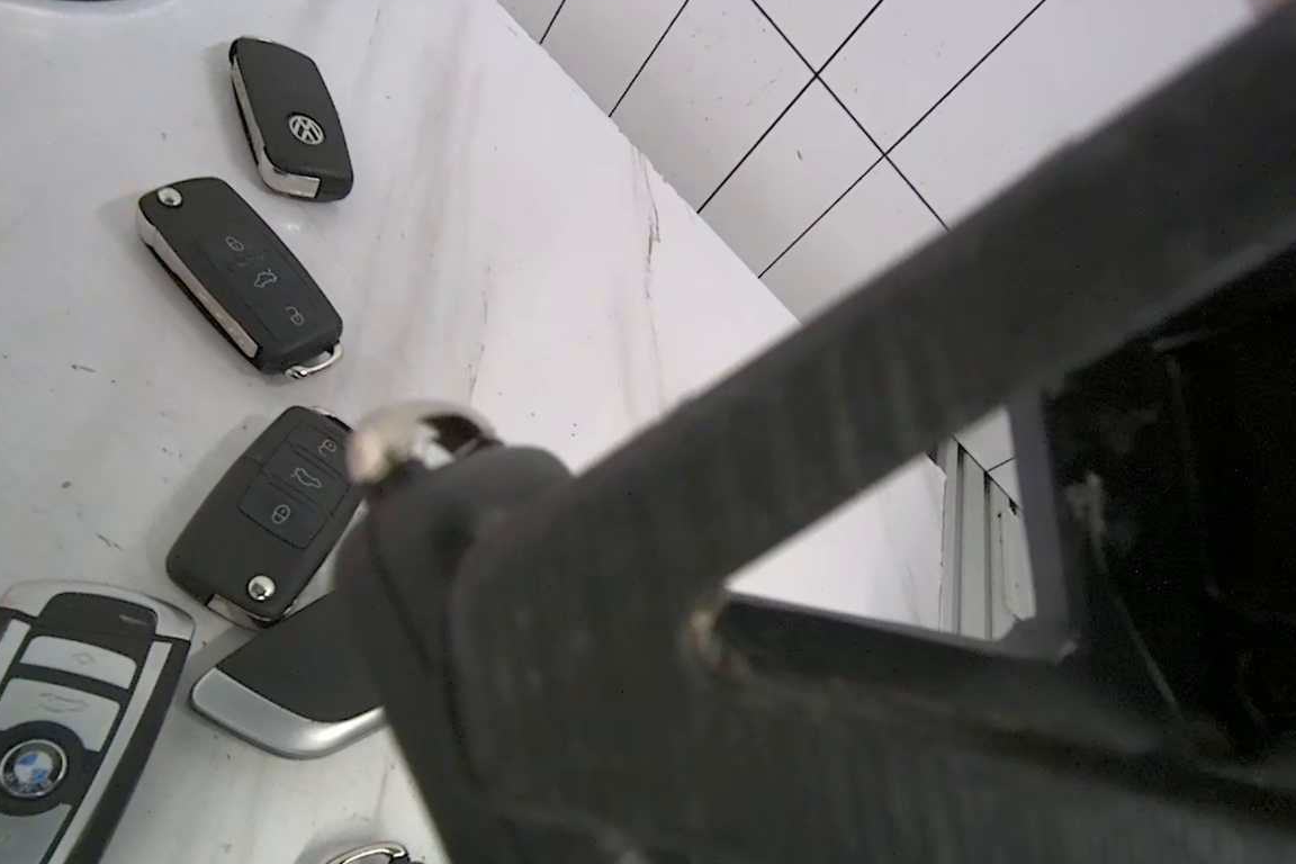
true width of the black car key located at column 231, row 262: 34 mm
